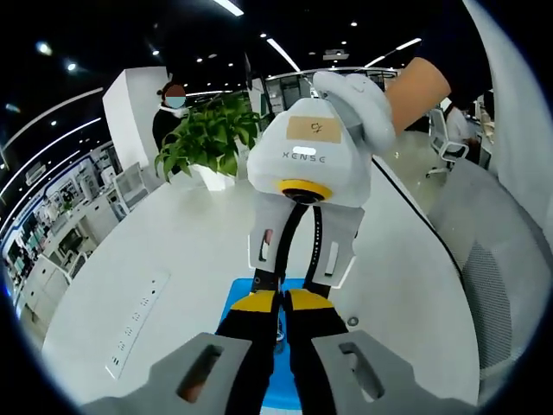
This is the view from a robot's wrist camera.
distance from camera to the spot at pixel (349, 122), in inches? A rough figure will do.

3

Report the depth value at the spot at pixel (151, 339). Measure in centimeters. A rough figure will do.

20

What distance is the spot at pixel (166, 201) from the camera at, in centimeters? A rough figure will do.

70

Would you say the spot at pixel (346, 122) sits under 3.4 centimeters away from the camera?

nope

